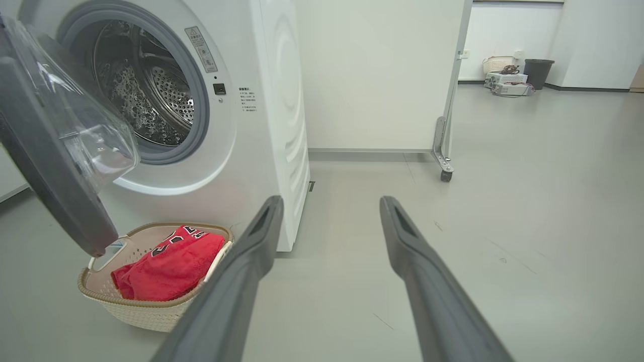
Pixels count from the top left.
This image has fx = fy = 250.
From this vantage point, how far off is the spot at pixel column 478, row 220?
734 millimeters.
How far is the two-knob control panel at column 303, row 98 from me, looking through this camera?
No two-knob control panel in view.
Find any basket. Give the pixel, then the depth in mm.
column 146, row 317, 493 millimeters
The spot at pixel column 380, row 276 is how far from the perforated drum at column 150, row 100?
700 millimeters.
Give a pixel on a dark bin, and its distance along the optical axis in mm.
column 538, row 73, 2429 millimeters
